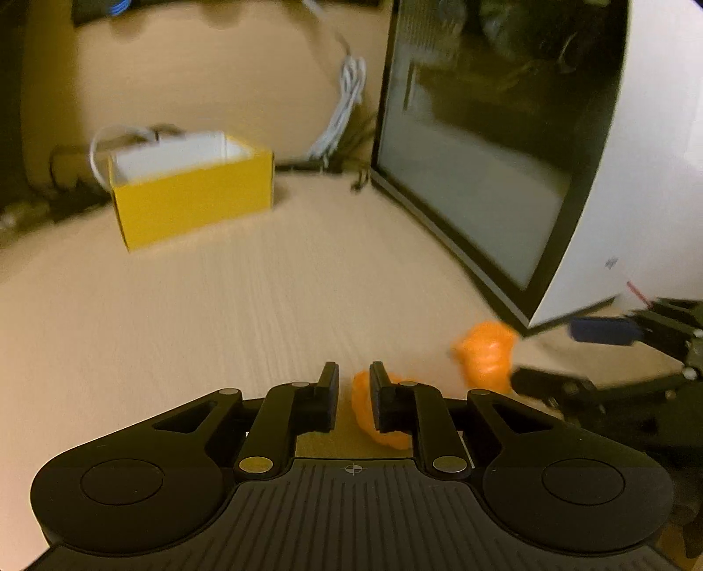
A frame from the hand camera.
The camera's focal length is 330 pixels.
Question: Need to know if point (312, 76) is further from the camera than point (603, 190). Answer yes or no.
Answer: Yes.

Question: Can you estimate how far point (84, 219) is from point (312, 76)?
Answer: 41.4 centimetres.

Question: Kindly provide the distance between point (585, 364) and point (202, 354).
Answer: 32.1 centimetres.

